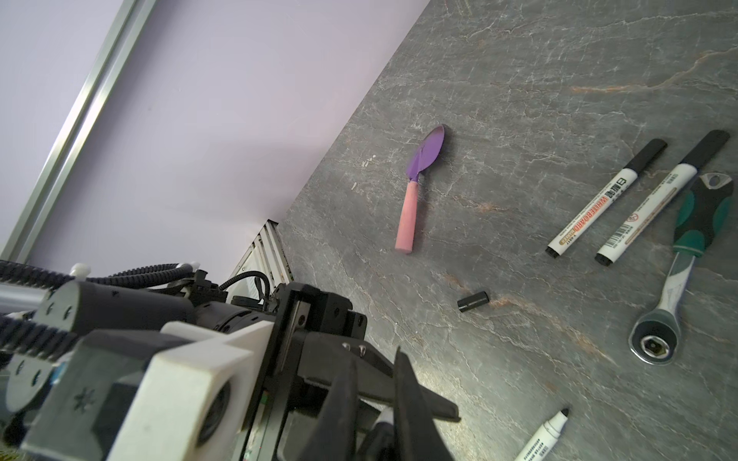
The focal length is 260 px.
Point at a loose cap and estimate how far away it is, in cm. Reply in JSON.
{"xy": [472, 301], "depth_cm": 29.8}
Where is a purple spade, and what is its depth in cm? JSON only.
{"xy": [407, 219], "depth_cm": 38.1}
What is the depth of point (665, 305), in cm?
20.3
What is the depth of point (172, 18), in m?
0.425
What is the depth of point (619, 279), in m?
0.235
